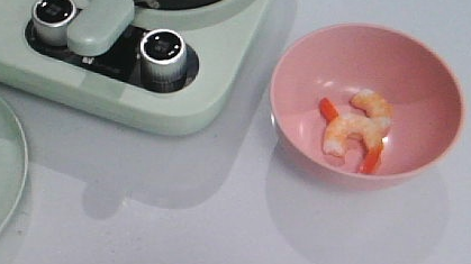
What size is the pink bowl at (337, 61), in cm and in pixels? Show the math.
Real size: about 13.0 cm
Edges: (272, 106), (462, 106)
Size in pixels = 462 - 272 = 190 px
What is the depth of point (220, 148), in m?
0.44
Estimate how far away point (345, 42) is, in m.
0.42
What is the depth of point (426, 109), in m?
0.42
